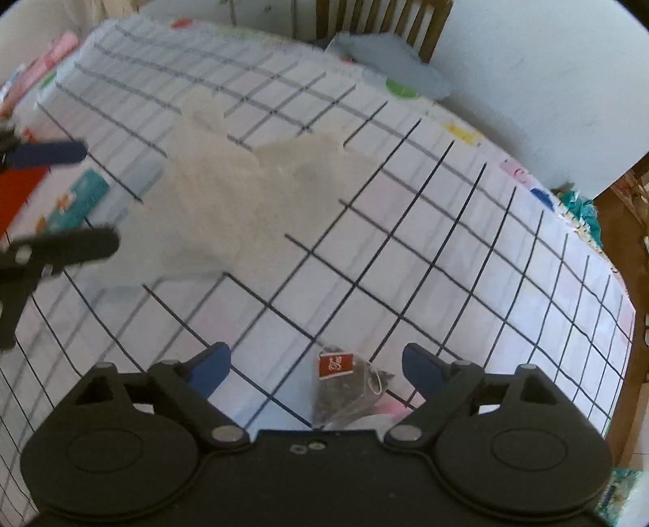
Prompt: depth from camera for the spot at pixel 391,123
Response: ~9.9 inches.

Prompt: Camera-to-teal packet near 85,199 range?
Response: ~7.9 inches.

Prompt: Let me check the distance from the tea bag near 345,389 to the spot at pixel 290,428.
Response: ~1.7 inches.

Prompt: The spot at pixel 347,198 — depth?
Response: ~8.9 inches.

